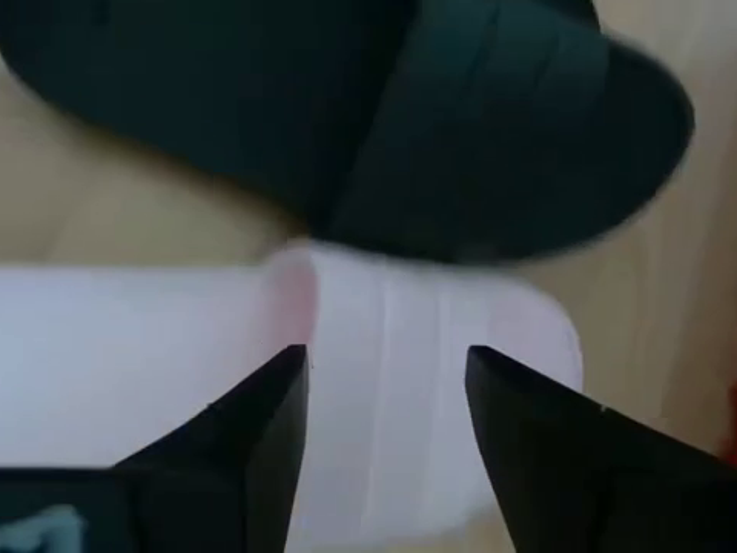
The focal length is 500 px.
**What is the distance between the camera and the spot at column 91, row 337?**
approximately 154 millimetres

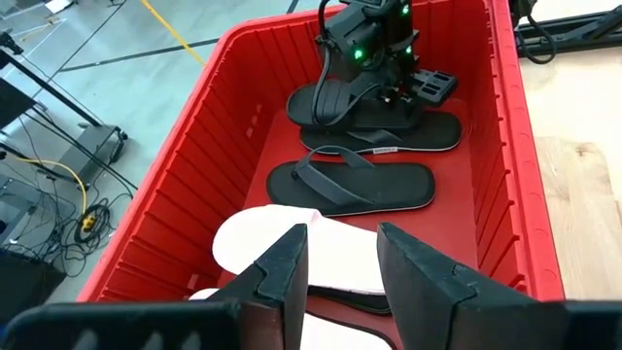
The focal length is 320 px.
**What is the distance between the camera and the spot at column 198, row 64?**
approximately 2772 millimetres

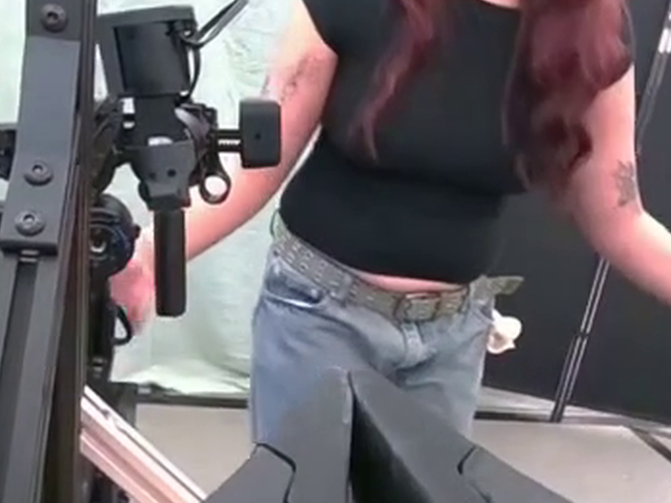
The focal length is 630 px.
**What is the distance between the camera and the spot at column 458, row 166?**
approximately 771 millimetres

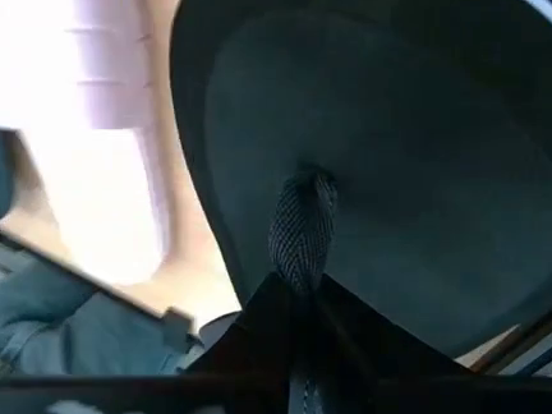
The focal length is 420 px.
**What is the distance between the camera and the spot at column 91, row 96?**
approximately 195 millimetres

